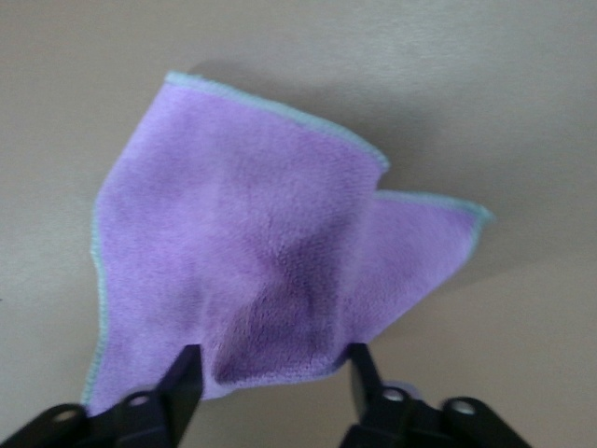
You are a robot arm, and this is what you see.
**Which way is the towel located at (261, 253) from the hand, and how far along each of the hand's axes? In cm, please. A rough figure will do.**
Left by 1 cm, up by 5 cm and back by 0 cm.

